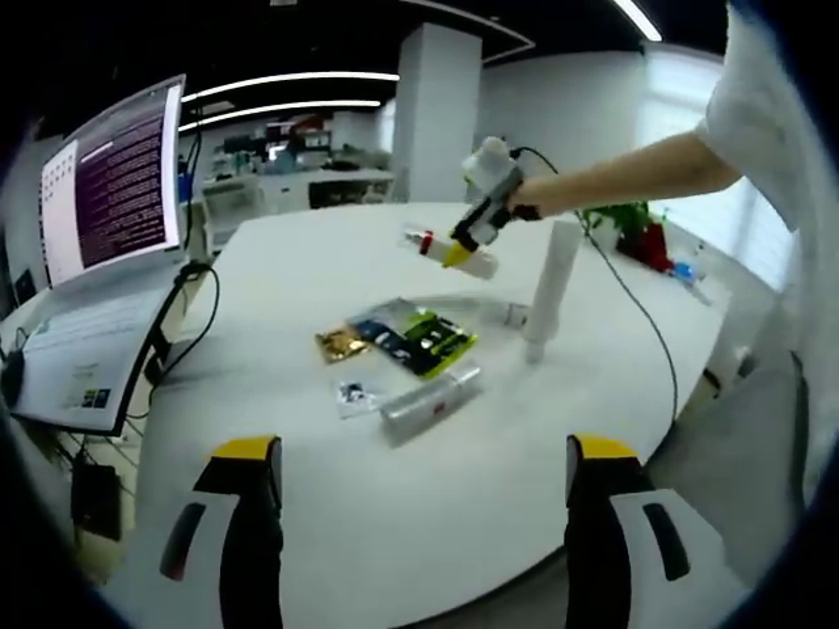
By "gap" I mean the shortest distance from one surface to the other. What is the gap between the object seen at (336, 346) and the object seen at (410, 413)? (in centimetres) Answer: 11.0
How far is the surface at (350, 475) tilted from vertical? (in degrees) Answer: 90
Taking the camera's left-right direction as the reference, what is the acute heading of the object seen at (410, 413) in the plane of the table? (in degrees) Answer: 39
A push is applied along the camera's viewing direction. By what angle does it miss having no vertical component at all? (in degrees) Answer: 33
